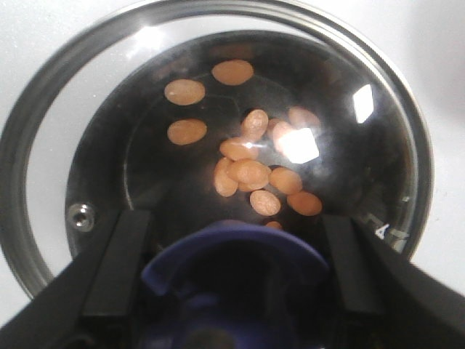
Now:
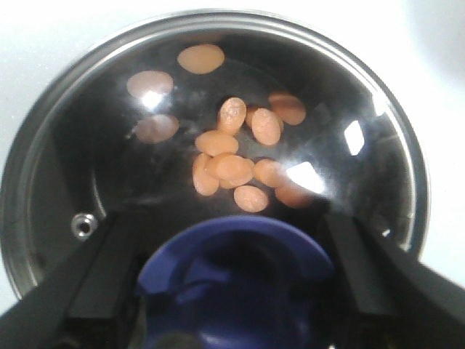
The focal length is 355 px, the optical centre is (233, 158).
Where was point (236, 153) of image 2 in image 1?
[256, 159]
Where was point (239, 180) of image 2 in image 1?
[256, 185]
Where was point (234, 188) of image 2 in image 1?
[251, 192]
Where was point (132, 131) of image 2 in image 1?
[164, 133]
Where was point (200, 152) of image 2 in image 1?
[223, 156]
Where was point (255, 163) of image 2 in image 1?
[272, 170]
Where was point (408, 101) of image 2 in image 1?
hidden
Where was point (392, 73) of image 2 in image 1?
hidden
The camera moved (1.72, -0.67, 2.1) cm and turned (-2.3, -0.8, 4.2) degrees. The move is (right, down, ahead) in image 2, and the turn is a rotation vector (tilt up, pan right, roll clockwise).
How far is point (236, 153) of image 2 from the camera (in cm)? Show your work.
Same point in image 1: (256, 159)
Lens distortion: small
Without the rotation = (256, 159) rotated by (2.3, 0.8, -4.2) degrees = (260, 143)
Disparity in x = 260 - 236 = 24 px
Pixels from centre = 260 - 233 = 27 px
Depth = (focal length × move right - pixels from centre × move ahead) / disparity = (355 × 1.72 - 27 × 2.1) / 24 = (610.6 - 56.7) / 24 = 553.9 / 24 = 23.1 cm
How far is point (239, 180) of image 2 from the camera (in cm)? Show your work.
Same point in image 1: (256, 185)
Lens distortion: small
Without the rotation = (256, 185) rotated by (2.3, 0.8, -4.2) degrees = (262, 169)
Disparity in x = 262 - 239 = 23 px
Pixels from centre = 262 - 233 = 29 px
Depth = (focal length × move right - pixels from centre × move ahead) / disparity = (355 × 1.72 - 29 × 2.1) / 23 = (610.6 - 60.9) / 23 = 549.7 / 23 = 23.9 cm
